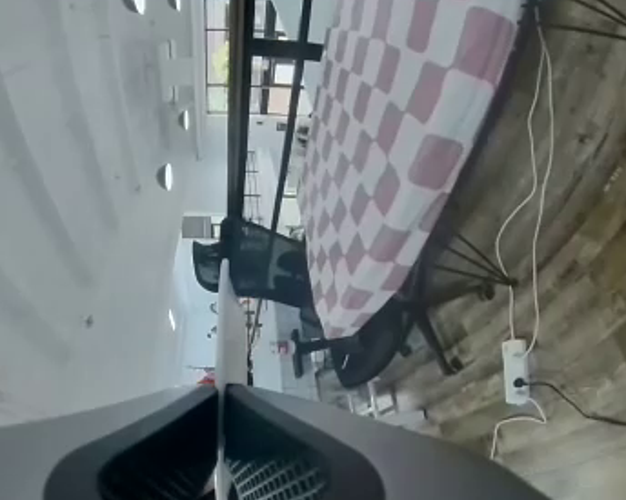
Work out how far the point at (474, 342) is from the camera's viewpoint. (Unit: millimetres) around 1220mm
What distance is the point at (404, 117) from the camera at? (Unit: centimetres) around 46.8cm
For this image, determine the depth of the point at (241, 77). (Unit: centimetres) around 87.6cm
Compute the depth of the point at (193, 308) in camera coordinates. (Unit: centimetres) around 560.0cm
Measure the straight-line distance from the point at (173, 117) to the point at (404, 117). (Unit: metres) around 7.067m
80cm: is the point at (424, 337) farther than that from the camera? yes
